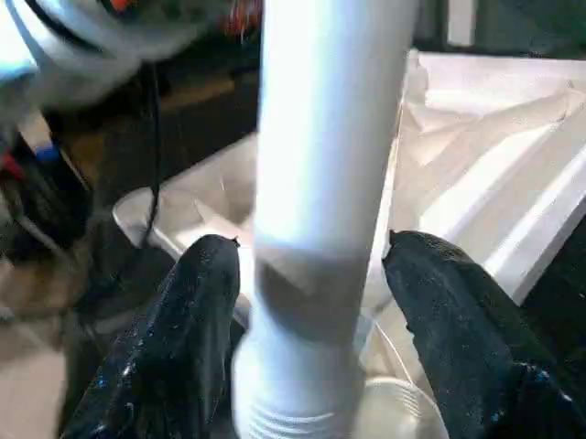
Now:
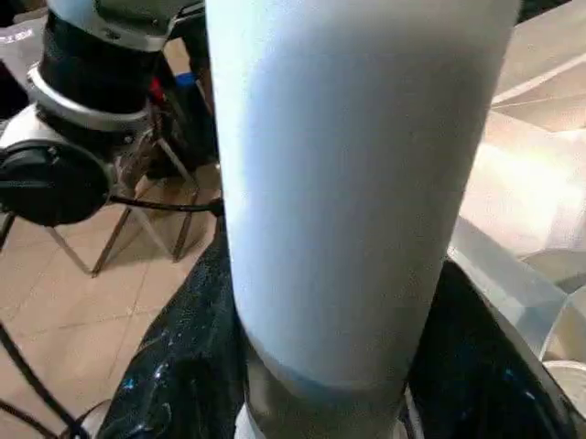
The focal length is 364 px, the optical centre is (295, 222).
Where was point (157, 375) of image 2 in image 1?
on the gripper
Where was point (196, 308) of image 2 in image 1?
on the gripper
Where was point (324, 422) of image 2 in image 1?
out of view
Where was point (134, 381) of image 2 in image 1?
on the gripper
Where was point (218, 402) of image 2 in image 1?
on the gripper
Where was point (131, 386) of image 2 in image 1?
on the gripper
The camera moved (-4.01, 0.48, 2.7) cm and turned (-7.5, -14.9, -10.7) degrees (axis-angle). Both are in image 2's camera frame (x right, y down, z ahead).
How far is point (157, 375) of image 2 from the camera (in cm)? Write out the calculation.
Same point in image 1: it moves with the camera, so can't triangulate
Depth by eye ≈ 5.2 cm
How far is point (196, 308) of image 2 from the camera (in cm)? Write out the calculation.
Same point in image 1: it moves with the camera, so can't triangulate
Depth by eye ≈ 6.3 cm
